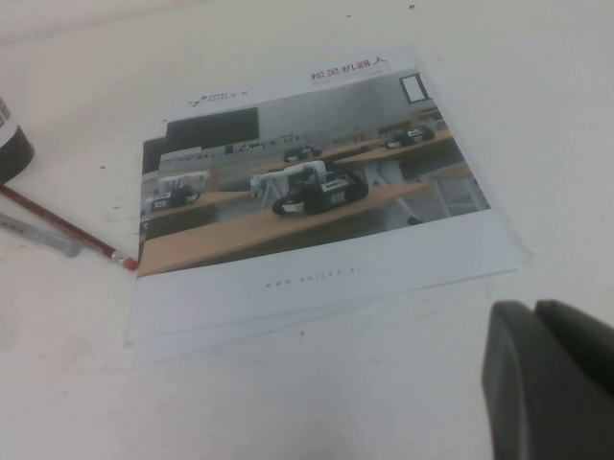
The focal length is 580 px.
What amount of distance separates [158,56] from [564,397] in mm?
621

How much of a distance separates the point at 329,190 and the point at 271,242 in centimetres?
5.6

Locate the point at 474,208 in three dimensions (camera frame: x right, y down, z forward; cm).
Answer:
(10.1, -1.6, 33.6)

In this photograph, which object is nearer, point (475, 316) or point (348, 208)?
point (475, 316)

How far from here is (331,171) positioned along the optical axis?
0.40 m

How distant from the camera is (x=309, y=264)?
333 millimetres

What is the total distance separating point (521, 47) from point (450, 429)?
0.34 meters

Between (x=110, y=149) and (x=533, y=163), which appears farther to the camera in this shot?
(x=110, y=149)

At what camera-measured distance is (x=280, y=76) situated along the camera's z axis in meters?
0.52

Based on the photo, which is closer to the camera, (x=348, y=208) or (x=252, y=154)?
(x=348, y=208)

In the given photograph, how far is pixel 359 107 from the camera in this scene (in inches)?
17.74

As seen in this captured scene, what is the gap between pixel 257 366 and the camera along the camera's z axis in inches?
11.33

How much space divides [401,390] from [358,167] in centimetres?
17.6

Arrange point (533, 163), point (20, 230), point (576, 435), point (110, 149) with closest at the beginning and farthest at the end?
point (576, 435), point (533, 163), point (20, 230), point (110, 149)

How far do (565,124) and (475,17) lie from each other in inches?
7.48

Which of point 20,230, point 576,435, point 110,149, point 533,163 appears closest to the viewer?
point 576,435

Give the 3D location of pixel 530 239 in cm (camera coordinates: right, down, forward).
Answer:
(12.2, 0.1, 30.9)

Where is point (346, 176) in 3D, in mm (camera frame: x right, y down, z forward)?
(32, -40, 387)

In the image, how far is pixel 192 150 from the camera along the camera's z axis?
459mm

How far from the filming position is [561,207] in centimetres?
32.1

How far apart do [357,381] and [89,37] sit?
62.4 cm

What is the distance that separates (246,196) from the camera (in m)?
0.40

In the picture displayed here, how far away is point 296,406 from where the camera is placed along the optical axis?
0.871 ft
